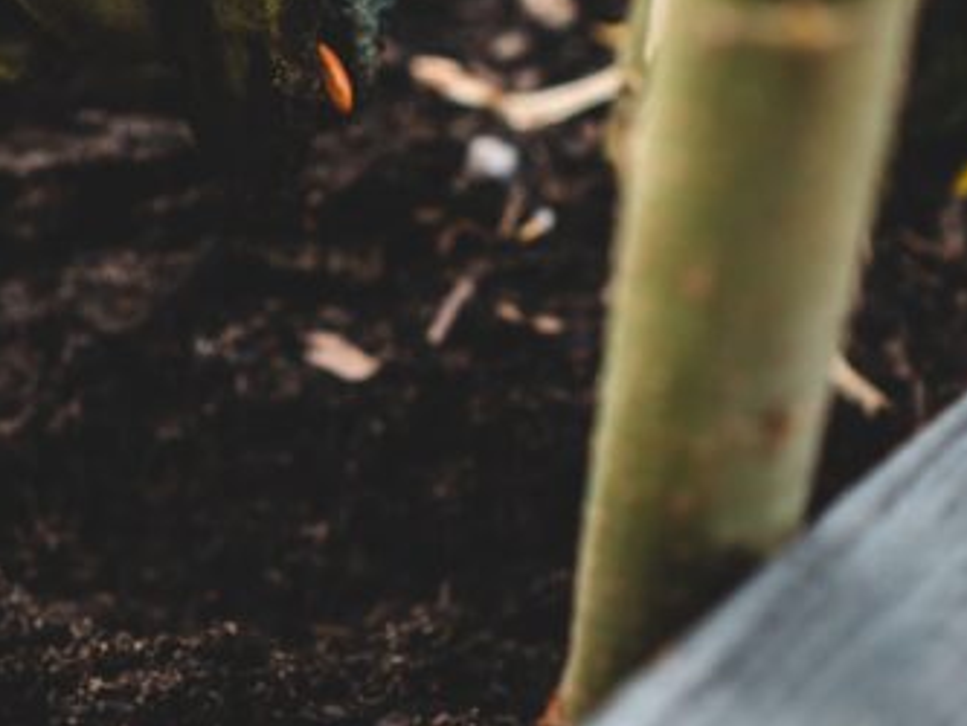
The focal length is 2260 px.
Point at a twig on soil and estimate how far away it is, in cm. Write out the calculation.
Position in the image: (515, 100)
Edge pixels: (413, 79), (617, 97)
Apparent size = √((617 − 413)² + (97 − 79)²) = 205 px
Real size ≈ 3.0 cm
Distance = focal length × real size / apparent size = 2260 × 3.0 / 205 = 33.1 cm
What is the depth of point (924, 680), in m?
0.183
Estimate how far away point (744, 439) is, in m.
0.186
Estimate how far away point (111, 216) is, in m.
0.307
